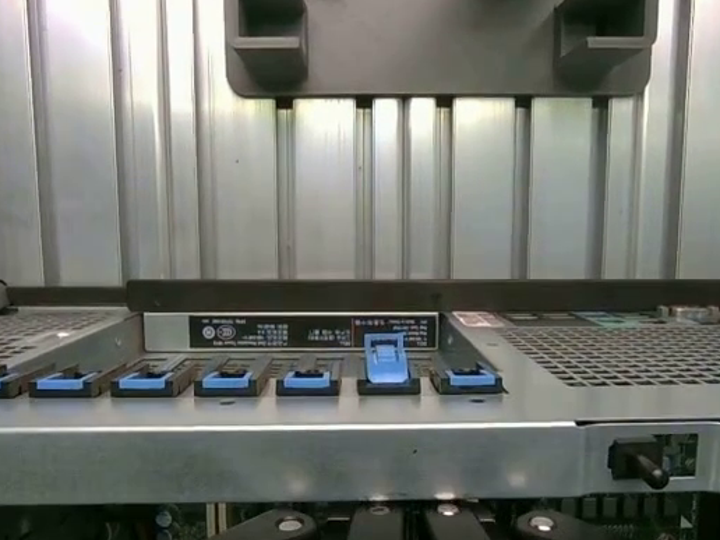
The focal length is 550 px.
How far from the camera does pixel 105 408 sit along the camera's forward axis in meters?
0.126

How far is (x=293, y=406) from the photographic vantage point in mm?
127

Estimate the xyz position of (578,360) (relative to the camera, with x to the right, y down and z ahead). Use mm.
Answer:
(68, 28, 169)

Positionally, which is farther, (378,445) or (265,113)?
(265,113)

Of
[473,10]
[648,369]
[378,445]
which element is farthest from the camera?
[473,10]

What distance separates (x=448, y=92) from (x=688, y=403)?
0.192m

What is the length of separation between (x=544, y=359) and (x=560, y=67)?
163 mm

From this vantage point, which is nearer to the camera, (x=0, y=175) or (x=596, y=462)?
(x=596, y=462)

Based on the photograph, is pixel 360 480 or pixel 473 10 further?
pixel 473 10

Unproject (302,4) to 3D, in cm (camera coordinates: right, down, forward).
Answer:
(-2.6, -11.9, 24.9)

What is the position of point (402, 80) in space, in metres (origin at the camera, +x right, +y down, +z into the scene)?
(0.021, -0.093, 0.272)

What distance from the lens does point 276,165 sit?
27.8cm

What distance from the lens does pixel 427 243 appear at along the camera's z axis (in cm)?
28.1

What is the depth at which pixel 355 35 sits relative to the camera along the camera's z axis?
0.886ft

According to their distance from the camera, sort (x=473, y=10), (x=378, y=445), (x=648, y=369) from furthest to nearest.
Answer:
(x=473, y=10) > (x=648, y=369) > (x=378, y=445)

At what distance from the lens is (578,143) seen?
0.279 meters

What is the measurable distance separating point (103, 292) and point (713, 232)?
31.3 centimetres

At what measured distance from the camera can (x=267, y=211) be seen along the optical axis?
279 millimetres

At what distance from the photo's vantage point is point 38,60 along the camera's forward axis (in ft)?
0.898

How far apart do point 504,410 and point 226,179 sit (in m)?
0.200

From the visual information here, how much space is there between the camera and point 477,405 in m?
0.127

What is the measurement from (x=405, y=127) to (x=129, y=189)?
0.142 m

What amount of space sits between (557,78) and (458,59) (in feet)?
0.166
